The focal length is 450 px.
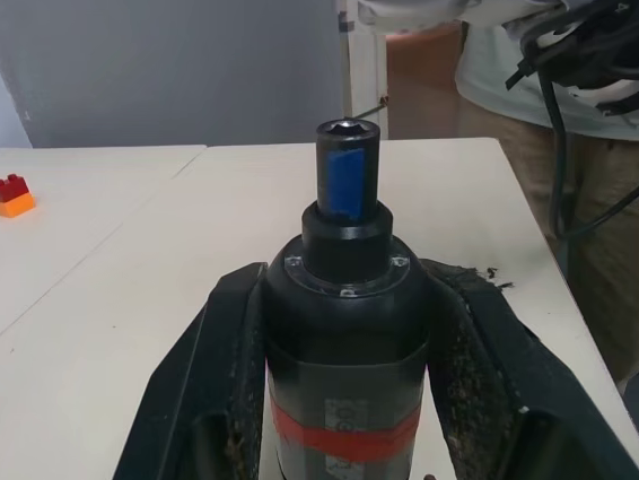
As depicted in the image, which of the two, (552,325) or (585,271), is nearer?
(552,325)

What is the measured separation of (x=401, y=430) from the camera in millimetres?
90

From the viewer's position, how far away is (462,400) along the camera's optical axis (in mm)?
73

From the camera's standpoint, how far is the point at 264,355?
3.35 inches

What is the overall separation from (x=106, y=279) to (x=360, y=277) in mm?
335

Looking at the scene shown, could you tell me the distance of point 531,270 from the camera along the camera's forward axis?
0.324 metres

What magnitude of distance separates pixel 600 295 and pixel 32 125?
1068mm

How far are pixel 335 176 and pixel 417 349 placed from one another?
3.4cm

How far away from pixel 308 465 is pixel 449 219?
1.073ft

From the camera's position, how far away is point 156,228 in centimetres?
42.2

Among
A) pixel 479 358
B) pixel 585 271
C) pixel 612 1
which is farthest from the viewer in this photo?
pixel 585 271

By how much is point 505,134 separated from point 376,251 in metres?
0.807

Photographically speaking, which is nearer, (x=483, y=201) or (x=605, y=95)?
(x=605, y=95)

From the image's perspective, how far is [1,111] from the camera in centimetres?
72.4

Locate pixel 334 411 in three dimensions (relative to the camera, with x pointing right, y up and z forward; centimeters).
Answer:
(0.3, -3.2, 8.3)

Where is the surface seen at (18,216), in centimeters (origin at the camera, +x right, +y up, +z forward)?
(-33.4, 2.6, 47.5)

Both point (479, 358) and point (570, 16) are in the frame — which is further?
point (570, 16)

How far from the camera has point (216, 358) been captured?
65 mm

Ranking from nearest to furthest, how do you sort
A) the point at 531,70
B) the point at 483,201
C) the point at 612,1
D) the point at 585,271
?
the point at 612,1
the point at 531,70
the point at 483,201
the point at 585,271

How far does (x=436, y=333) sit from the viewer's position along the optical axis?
0.271ft

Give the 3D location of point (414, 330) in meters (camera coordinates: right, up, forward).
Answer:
(0.017, -0.016, 0.079)

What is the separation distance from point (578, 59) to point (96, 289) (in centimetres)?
35.2

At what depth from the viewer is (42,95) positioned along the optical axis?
2.399ft
